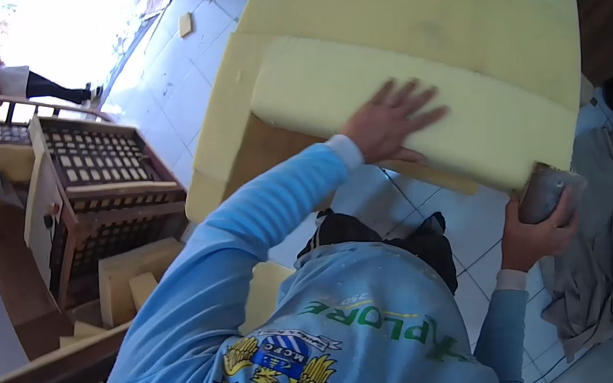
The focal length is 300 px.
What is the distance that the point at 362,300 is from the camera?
289 mm

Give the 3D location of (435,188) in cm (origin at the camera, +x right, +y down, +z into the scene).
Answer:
(60.0, -1.5, 129.9)

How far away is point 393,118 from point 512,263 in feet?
1.034

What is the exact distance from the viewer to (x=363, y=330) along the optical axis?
233 millimetres

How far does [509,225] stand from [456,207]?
0.936 m

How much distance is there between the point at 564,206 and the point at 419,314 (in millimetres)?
319

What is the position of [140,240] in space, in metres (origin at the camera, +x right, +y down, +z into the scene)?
(-1.134, 0.329, 1.784)

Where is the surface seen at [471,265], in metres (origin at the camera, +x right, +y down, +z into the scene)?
(0.788, 0.357, 1.238)

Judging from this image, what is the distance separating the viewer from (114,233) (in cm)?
150.4

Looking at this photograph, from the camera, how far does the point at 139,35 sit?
2.110 metres

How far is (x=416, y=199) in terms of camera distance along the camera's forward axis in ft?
4.360

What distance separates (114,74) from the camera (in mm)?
2249

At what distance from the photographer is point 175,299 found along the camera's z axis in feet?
0.759

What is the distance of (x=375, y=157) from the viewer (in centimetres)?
47.2

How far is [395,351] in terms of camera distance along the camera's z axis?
21.8 cm
